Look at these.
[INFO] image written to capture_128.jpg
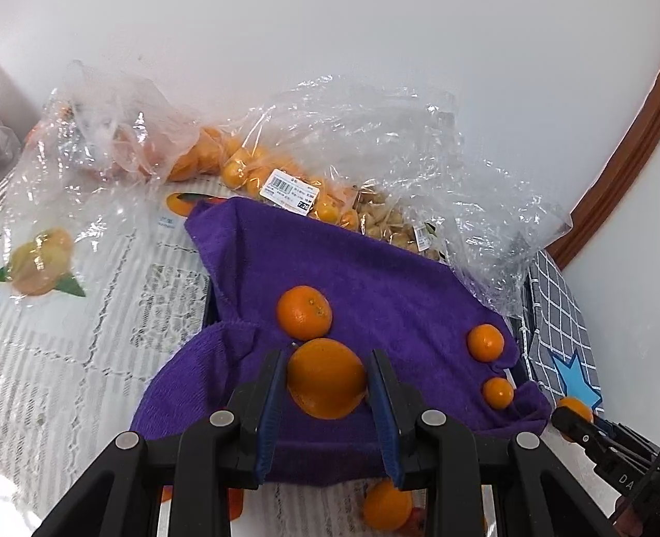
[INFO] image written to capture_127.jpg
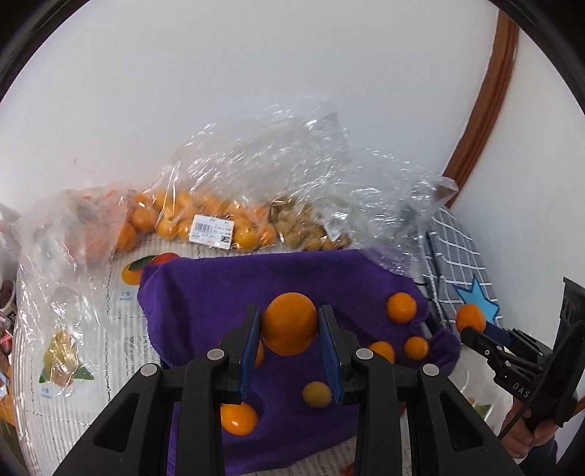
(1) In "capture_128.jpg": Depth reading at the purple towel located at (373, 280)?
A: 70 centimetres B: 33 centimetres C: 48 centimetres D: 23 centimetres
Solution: B
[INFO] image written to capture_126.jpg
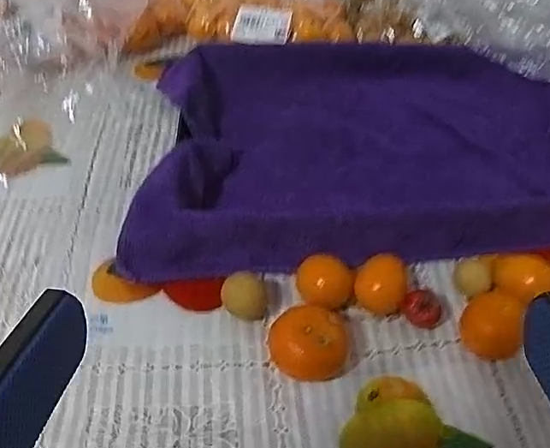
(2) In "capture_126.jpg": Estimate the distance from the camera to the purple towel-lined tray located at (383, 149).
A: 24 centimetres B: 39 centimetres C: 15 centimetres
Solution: B
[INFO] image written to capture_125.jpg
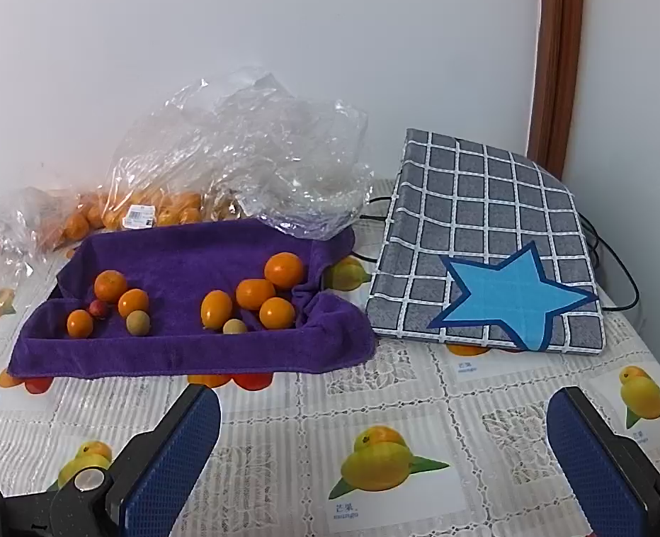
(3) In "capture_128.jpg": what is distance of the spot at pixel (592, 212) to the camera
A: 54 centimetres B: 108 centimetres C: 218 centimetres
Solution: A
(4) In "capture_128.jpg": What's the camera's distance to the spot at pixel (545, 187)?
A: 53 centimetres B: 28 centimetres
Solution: A
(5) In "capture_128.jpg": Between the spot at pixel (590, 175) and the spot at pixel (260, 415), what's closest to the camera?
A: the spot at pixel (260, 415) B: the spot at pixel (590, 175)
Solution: A
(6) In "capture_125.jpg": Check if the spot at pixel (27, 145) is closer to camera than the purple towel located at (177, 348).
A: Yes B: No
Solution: B
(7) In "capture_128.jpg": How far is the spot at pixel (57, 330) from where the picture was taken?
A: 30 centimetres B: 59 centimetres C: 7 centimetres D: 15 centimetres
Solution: D
